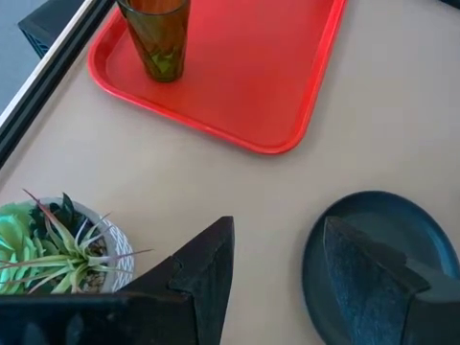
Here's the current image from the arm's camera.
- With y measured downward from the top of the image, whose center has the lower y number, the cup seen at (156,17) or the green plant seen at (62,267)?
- the cup
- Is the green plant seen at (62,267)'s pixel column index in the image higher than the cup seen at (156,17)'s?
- no
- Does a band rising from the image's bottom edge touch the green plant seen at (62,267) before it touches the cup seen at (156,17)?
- yes
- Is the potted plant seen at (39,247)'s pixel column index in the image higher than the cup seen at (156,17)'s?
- no
